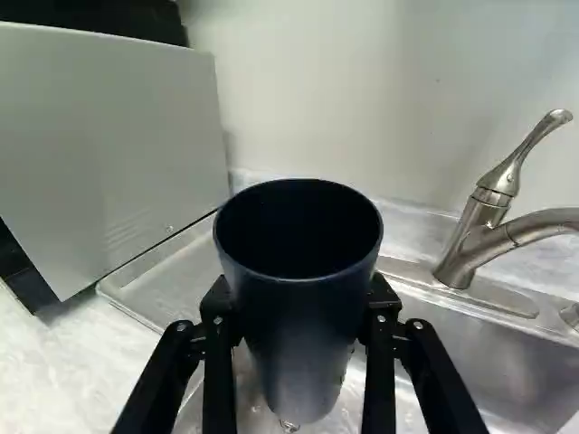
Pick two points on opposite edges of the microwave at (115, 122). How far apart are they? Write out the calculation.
Physical span ~ 30.5 cm
Edges: (115, 36), (115, 268)
Span in pixels = 268 - 36 = 232 px
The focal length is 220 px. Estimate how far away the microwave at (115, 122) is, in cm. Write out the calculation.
Depth = focal length * physical span / span in pixels = 220 * 30.5 / 232 = 28.9 cm
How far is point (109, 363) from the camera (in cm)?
23.8
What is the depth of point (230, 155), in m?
0.55
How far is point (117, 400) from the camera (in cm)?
20.9
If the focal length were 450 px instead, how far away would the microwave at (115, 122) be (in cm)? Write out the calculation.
Depth = focal length * physical span / span in pixels = 450 * 30.5 / 232 = 59.2 cm
